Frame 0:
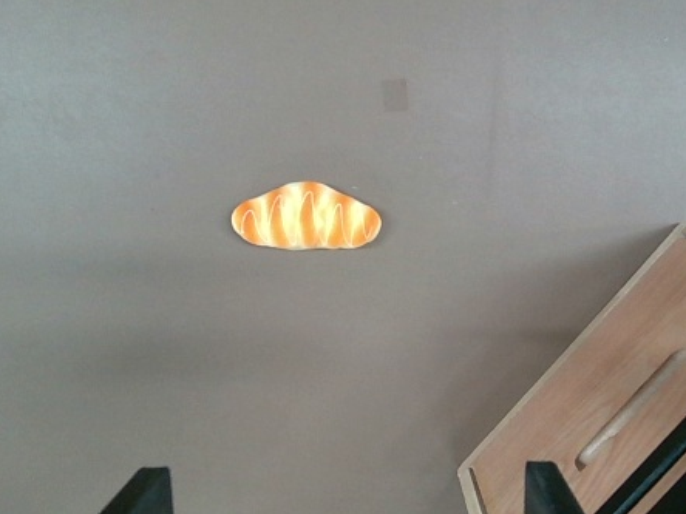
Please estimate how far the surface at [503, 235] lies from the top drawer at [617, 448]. ~22.1 centimeters
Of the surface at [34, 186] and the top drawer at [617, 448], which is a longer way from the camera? The surface at [34, 186]
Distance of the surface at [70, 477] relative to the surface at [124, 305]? ~18.8 centimeters
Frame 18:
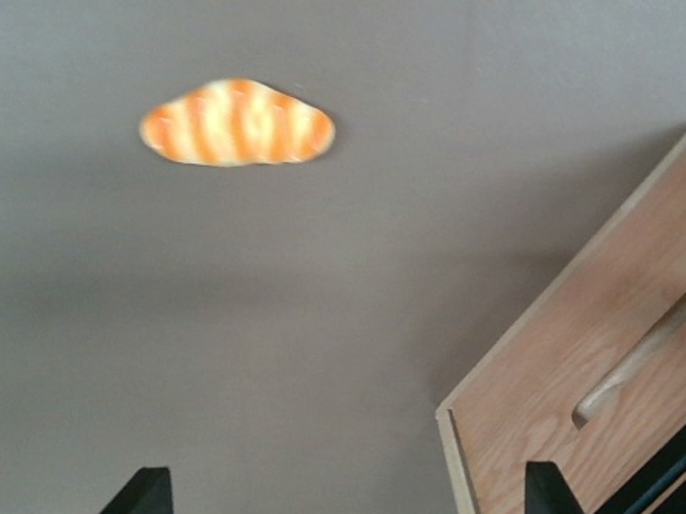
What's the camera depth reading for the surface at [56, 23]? ~43.2 centimeters
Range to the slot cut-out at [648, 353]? ~34.2 centimeters
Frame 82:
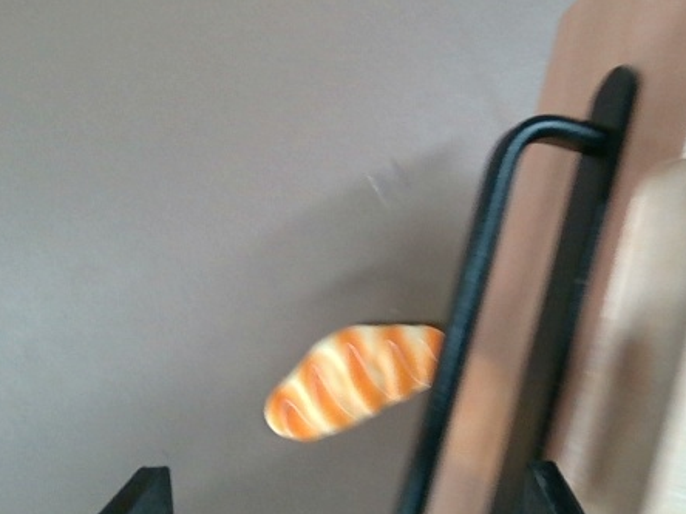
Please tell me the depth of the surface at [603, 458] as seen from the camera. ~15.1 centimeters
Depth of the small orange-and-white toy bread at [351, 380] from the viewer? ~39.8 centimeters
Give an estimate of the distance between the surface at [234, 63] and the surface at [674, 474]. ~37.8 centimeters
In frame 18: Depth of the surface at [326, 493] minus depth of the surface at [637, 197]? ~10.0 centimeters
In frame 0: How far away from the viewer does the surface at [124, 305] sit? ~58.2 centimeters
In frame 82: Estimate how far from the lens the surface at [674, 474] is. ~13.1 centimeters
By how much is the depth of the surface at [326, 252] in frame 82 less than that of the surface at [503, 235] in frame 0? 13.2 centimeters
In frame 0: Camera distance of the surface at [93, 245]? ~57.5 centimeters
